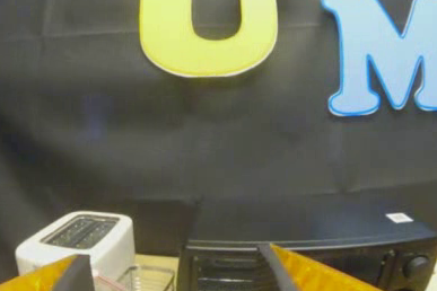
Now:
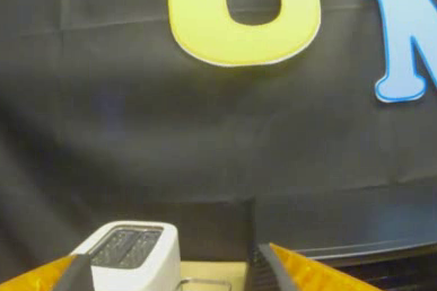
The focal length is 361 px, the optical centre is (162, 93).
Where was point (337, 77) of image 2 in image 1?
[292, 90]
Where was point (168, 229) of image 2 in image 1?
[124, 220]
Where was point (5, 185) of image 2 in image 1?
out of view
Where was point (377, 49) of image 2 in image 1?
[333, 65]
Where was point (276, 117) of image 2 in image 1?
[231, 125]
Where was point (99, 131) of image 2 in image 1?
[71, 131]
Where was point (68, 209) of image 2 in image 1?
[40, 200]
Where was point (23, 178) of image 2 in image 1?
[1, 171]
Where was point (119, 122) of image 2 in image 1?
[89, 123]
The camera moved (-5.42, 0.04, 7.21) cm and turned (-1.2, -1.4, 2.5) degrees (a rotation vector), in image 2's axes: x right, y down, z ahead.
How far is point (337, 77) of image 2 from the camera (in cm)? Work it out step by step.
Match in image 1: (292, 90)
Lens distortion: too large to triangulate
Depth by eye ~ 65.2 cm
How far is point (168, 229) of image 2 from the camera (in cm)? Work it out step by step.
Match in image 1: (124, 220)
Lens distortion: too large to triangulate
Depth by eye ~ 52.6 cm
